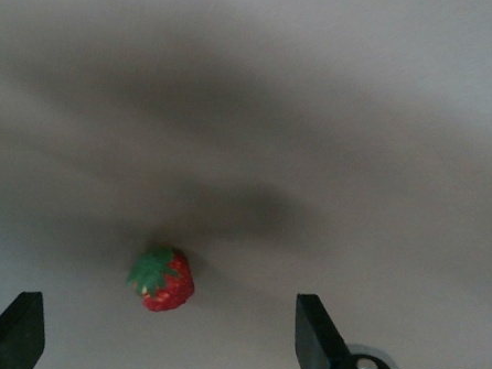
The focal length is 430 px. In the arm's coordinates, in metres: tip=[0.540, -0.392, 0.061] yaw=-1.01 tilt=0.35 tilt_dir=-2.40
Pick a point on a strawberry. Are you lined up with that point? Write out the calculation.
Strawberry: at (162, 279)
Spot straight below the gripper: (168, 209)
Gap right in the image ≈ -0.005 m
Gap up in the image ≈ -0.026 m
Image right, in the arm's axes = (cos(yaw), sin(yaw)) = (cos(-1.01), sin(-1.01)) = (0.532, -0.847)
Image up, in the arm's axes = (-sin(yaw), cos(yaw)) = (0.847, 0.532)
Move = gap right × image right + gap up × image up = -0.005 × (0.532, -0.847) + (-0.026) × (0.847, 0.532) = (-0.025, -0.010) m
New position = tip + move = (0.540, -0.392) + (-0.025, -0.010) = (0.515, -0.402) m
Length of the move = √((-0.025)² + (-0.010)²) = 0.027 m
Lined up (within 0.02 m)? 0.027 ≥ 0.02, so no
